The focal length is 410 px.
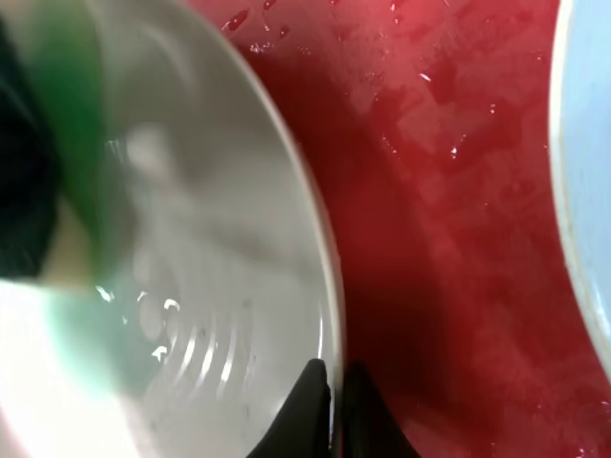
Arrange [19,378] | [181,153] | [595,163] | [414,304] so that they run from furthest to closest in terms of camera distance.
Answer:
[19,378] → [181,153] → [414,304] → [595,163]

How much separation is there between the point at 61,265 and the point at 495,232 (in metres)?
0.134

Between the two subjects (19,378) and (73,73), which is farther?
(19,378)

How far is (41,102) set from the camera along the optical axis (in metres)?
0.127

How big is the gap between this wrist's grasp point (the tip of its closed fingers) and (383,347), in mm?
14

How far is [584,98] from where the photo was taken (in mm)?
72

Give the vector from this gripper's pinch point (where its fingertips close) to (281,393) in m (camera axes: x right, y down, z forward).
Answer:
(-0.013, 0.009, 0.014)

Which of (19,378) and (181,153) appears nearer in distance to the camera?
(181,153)

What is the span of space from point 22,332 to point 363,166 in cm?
15.2

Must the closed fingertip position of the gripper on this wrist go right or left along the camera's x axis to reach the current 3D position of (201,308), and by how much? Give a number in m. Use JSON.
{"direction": "left", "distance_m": 0.036}

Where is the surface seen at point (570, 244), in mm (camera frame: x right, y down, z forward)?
(51, 3, 76)

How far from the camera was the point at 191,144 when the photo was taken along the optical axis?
11.7 centimetres

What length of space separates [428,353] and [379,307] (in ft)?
0.050

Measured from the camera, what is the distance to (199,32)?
114mm

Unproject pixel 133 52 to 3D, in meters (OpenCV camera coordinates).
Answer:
(-0.049, -0.051, 0.121)

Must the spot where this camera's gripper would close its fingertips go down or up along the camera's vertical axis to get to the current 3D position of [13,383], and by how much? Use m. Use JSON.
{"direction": "down", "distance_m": 0.026}

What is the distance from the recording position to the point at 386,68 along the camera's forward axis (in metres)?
0.096

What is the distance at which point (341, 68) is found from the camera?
0.101 m

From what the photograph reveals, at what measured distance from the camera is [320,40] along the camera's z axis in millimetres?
104

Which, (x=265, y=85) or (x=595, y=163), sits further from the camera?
(x=265, y=85)

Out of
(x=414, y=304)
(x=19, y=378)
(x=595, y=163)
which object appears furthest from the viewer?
(x=19, y=378)

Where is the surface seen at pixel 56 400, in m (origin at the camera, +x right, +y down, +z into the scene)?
(-0.090, 0.062, 0.156)

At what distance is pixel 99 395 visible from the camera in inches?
5.69

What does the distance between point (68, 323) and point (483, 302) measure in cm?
14.0

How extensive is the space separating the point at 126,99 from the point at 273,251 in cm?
6.6

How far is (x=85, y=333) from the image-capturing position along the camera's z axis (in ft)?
0.483

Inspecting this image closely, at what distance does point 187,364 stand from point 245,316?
0.088 feet
